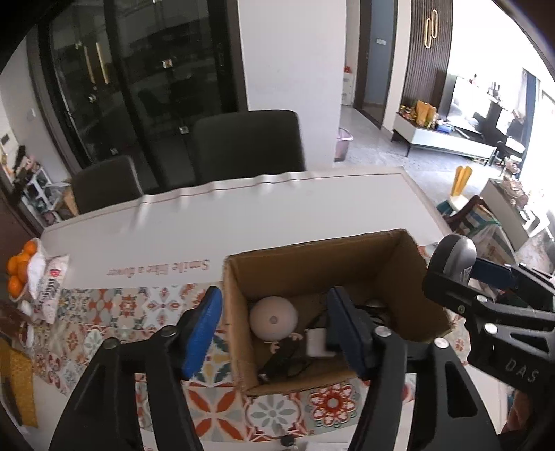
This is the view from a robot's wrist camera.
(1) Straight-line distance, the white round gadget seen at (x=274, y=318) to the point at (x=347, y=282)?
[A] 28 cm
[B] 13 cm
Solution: B
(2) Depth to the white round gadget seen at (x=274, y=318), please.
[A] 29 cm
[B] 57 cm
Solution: A
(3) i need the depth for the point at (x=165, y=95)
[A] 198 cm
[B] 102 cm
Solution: B
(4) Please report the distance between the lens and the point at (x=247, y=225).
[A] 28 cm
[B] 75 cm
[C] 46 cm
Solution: C
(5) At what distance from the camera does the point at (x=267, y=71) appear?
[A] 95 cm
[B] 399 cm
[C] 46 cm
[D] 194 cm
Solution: A
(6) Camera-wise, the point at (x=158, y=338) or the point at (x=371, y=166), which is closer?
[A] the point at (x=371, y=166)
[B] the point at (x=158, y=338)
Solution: B
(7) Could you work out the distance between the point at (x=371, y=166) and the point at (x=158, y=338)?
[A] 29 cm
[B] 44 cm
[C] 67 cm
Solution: C
